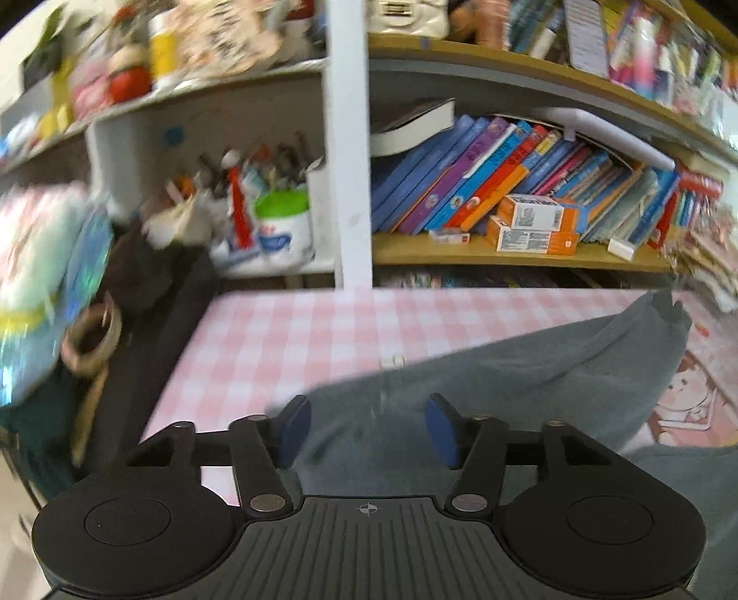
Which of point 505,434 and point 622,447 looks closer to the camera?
point 505,434

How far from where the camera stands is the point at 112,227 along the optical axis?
31.1 cm

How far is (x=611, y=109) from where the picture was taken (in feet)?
1.339

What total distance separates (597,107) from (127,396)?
83.7cm

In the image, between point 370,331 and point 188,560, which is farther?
point 370,331

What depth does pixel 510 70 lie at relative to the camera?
36.9 cm

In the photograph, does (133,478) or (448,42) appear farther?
(448,42)

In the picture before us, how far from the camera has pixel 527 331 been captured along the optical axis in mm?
393

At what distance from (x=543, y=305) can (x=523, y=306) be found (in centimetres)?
3.1

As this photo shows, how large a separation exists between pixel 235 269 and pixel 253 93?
0.360 m

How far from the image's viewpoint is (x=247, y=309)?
1.425ft

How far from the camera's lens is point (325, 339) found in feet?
1.268

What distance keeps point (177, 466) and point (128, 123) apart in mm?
664

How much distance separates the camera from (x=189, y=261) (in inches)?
16.62

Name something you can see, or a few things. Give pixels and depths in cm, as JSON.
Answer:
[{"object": "pink checked tablecloth", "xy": [295, 333], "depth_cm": 39.5}, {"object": "grey cloth", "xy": [508, 379], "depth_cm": 29.4}, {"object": "white post", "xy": [351, 139], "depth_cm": 35.1}]

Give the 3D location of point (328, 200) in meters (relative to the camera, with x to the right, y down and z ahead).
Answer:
(-0.059, -0.167, 0.465)

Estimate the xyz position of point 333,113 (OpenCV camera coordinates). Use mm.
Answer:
(-41, -226, 331)

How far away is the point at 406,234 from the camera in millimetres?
514
